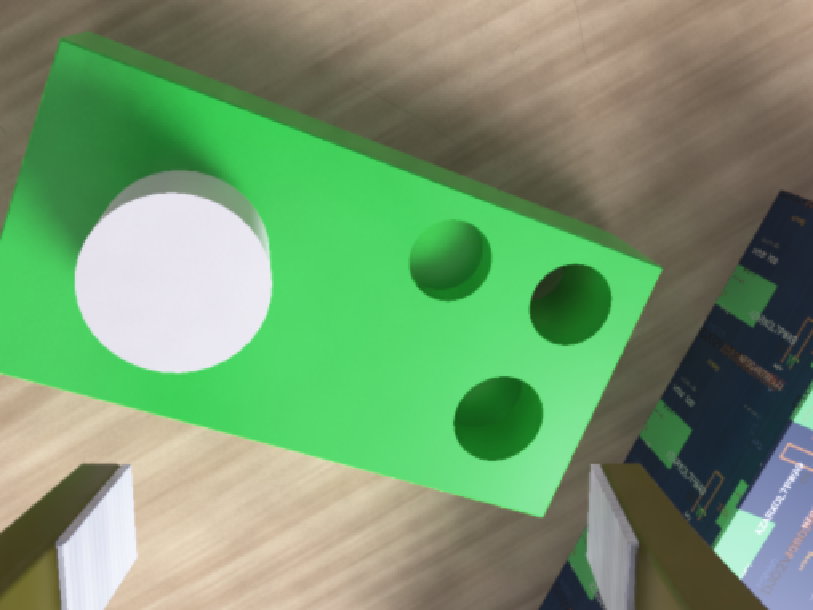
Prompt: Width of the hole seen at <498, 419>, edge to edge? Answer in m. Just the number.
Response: 0.026

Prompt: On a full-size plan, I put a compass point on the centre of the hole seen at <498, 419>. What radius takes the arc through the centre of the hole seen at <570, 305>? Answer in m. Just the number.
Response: 0.038

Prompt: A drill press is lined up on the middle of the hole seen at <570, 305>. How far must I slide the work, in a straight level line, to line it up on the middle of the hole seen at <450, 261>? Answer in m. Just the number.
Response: 0.036

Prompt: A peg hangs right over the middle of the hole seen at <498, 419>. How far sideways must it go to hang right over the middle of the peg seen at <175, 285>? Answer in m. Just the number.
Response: 0.095

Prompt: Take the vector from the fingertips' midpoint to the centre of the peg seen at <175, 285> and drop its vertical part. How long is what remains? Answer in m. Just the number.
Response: 0.040

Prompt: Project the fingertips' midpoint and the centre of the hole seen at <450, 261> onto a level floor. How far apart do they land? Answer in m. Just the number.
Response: 0.037

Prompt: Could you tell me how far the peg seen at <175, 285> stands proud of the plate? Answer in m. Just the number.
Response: 0.025

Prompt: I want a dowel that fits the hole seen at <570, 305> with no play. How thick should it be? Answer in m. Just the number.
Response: 0.023

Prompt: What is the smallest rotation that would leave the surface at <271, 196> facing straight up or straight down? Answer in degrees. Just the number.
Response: 0

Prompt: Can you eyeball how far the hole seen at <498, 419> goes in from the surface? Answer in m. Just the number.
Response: 0.020

